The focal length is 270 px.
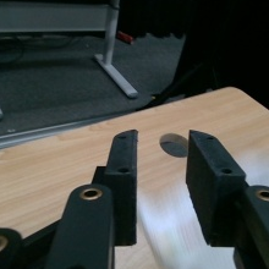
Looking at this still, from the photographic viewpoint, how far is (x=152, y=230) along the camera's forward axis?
28.3 centimetres

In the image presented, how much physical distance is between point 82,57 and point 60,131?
2.501ft

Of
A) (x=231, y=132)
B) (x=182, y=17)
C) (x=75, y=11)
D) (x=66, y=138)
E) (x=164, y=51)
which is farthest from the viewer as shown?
(x=182, y=17)

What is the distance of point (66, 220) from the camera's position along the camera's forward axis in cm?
6.1

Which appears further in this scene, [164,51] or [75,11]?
[164,51]

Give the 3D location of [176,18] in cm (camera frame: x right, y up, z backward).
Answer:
(37.0, 101.2, -233.1)

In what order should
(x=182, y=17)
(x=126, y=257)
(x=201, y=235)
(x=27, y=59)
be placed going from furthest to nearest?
1. (x=182, y=17)
2. (x=27, y=59)
3. (x=201, y=235)
4. (x=126, y=257)

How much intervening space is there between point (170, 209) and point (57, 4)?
1.390 meters

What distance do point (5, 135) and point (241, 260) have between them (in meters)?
1.218

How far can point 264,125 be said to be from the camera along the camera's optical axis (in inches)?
18.92

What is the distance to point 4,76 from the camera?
147.1 cm

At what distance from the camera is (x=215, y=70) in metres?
1.318

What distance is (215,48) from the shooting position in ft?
4.109

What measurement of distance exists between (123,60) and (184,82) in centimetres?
69.5

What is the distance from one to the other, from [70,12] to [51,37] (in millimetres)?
537

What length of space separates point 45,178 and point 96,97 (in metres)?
1.233

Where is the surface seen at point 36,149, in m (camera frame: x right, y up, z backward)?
(-0.122, -0.019, -0.330)

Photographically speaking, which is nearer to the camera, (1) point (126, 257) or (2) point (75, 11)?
(1) point (126, 257)

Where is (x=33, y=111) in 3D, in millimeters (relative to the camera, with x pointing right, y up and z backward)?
(-493, 110, -1303)

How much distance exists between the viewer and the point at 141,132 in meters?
0.395

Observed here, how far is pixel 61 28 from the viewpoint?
4.874ft

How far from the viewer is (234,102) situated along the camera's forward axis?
20.42 inches
